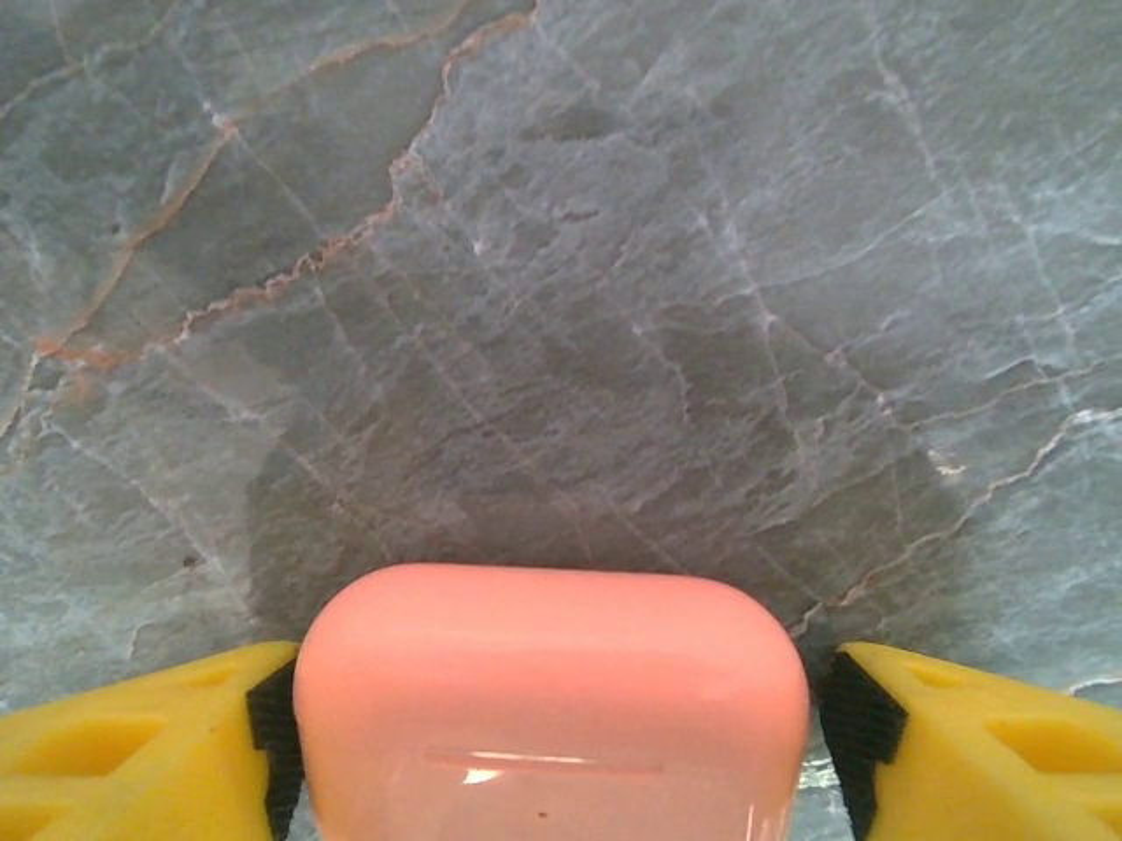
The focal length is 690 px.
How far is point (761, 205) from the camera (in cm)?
7.5
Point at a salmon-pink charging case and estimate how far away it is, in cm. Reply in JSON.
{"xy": [481, 701], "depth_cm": 7.1}
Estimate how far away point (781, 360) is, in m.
0.080
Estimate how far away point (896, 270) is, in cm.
7.6
